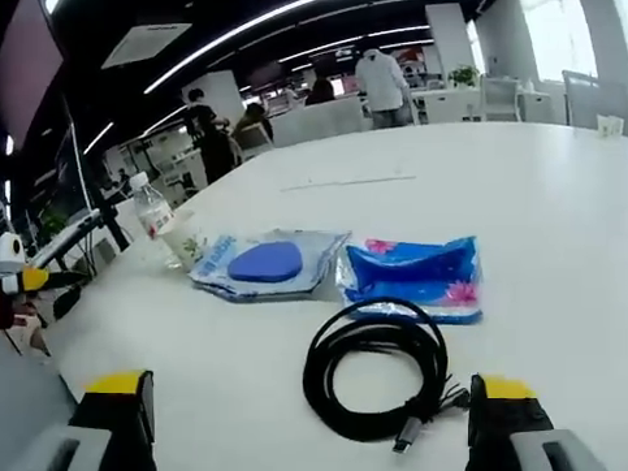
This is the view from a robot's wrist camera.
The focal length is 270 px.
By how much does the camera's distance to the bottle seen at <154, 216> exceed its distance to the pouch seen at <268, 262>?

0.052 m

what is distance of the spot at pixel <304, 435> to the camera

0.151 m

the camera and the tissue pack seen at <414, 276> more than 0.3 m apart? Yes or no?

no

The spot at pixel <432, 207> is how far from the pouch seen at <268, 262>?

0.246 m

does the camera sit more than 0.15 m from the spot at pixel <254, 307>
Yes or no?

yes

Camera distance of the spot at pixel <432, 207>?

0.377 m

